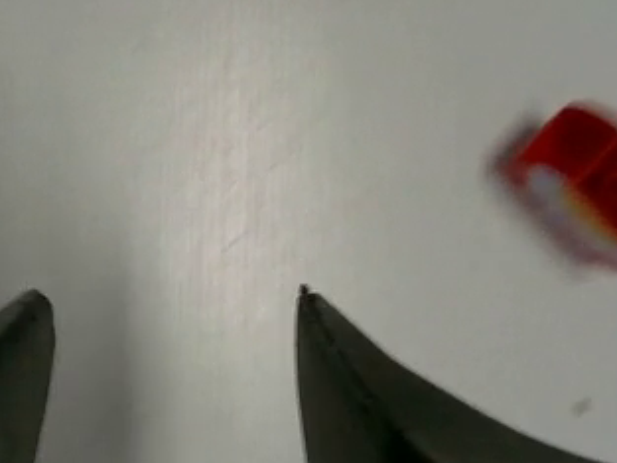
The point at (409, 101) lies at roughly 13 inches from the camera.
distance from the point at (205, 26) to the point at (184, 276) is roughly 4 inches
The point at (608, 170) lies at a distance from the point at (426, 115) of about 3 inches.
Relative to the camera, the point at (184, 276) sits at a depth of 12 inches.
